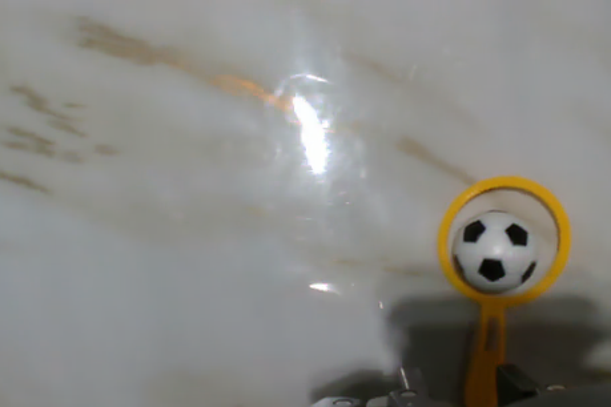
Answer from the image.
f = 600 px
The breadth of the tiny black-and-white ball is about 0.03 m.
In camera coordinates, the tiny black-and-white ball has a depth of 0.24 m.
